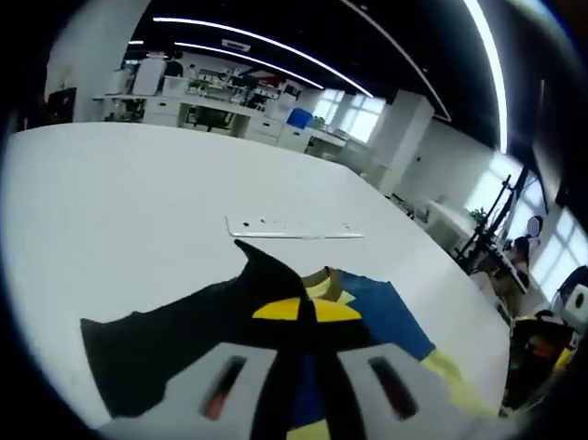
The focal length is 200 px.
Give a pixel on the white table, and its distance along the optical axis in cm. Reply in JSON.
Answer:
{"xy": [138, 183], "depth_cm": 27.7}

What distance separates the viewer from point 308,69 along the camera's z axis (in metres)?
4.756

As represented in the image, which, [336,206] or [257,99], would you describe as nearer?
[336,206]

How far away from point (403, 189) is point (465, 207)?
5.738ft

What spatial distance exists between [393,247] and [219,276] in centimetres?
41.1

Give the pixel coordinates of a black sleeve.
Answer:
[146,356]

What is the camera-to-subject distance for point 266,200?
0.409 m

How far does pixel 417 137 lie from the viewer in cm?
355.7

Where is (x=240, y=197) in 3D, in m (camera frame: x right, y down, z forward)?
(-0.106, -0.044, 0.379)

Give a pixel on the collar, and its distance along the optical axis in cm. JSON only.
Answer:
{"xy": [322, 279], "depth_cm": 26.6}

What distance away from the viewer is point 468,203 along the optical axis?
307.0 cm

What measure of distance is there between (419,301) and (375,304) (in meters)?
0.131

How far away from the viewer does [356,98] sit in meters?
4.955

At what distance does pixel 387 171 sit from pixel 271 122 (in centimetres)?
287.5

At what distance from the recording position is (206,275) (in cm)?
20.5

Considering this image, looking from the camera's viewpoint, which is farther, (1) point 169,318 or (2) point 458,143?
(2) point 458,143

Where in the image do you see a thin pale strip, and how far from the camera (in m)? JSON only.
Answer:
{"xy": [277, 235], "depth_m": 0.322}

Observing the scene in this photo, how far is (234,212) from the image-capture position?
12.95 inches

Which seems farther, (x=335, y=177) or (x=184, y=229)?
(x=335, y=177)

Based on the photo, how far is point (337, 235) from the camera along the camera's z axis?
39.4 centimetres

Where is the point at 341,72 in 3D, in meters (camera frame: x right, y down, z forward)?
(1.190, -3.881, 3.948)
